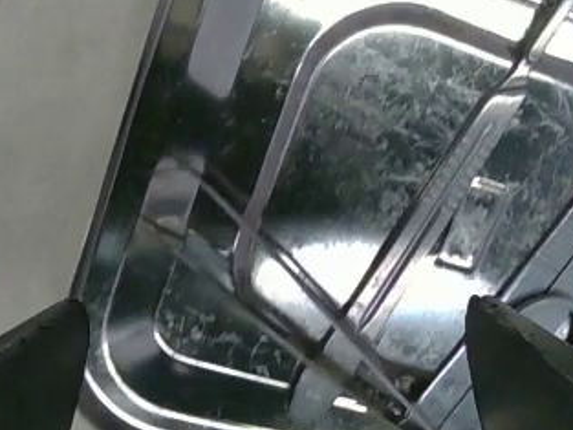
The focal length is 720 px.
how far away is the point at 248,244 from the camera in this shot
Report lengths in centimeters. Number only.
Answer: 18.3
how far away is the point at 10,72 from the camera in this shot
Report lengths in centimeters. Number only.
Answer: 16.3
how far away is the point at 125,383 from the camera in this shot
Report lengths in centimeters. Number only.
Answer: 19.1
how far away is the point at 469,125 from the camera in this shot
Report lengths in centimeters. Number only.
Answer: 17.8
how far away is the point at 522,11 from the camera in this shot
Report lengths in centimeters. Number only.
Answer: 17.1
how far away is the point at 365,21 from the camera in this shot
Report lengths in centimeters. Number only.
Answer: 16.8
